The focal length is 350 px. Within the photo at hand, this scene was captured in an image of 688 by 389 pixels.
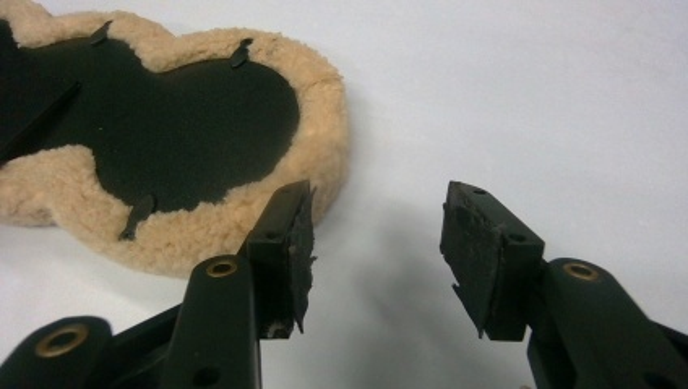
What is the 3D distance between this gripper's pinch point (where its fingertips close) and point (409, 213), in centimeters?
4.7

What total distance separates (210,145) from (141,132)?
35 millimetres

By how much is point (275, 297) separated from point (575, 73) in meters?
0.207

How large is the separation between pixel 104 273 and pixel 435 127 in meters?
0.166

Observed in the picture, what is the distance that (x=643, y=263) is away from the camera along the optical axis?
13.6 cm

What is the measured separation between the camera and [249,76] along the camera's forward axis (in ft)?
0.557

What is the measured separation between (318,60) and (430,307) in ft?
0.397

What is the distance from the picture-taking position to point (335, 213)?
0.513 ft

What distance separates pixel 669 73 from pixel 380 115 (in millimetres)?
159

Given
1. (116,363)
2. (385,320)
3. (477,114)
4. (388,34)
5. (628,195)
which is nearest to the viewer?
(116,363)

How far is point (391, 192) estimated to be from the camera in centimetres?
16.1

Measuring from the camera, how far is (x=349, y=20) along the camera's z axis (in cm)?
23.4

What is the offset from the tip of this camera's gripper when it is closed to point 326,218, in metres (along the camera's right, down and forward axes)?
(-0.016, 0.004, 0.043)

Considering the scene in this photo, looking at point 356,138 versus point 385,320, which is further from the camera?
point 356,138

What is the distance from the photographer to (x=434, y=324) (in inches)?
5.08

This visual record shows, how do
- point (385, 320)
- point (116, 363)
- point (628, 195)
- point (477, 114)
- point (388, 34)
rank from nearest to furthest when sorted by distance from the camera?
point (116, 363) → point (385, 320) → point (628, 195) → point (477, 114) → point (388, 34)

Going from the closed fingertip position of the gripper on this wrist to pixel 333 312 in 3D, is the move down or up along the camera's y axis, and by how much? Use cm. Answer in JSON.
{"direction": "down", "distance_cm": 3.8}

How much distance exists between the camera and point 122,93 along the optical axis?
17.0cm

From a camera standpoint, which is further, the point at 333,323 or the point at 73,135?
the point at 73,135

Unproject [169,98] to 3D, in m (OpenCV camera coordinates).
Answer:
(-0.082, -0.046, 0.166)

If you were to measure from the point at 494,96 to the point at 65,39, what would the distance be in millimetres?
240

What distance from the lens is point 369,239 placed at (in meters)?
0.149

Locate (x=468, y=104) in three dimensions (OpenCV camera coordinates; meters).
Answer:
(0.066, -0.047, 0.186)

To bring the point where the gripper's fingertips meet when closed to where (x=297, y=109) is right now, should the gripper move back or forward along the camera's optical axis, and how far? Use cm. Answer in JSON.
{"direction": "forward", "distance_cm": 4.2}

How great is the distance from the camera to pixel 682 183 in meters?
0.154

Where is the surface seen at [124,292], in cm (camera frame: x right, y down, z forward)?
(-8.9, 4.0, 14.3)

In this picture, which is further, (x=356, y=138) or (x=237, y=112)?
(x=356, y=138)
